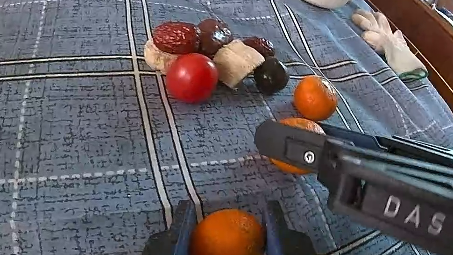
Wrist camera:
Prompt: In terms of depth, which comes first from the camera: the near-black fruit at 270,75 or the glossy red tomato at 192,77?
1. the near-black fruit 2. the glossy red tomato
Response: 2

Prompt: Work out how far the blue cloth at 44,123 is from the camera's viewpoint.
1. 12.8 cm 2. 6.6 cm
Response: 1

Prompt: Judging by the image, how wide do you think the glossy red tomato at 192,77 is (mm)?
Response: 30 mm

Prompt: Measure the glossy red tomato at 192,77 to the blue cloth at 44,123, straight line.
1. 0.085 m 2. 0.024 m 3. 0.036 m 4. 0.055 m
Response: 1

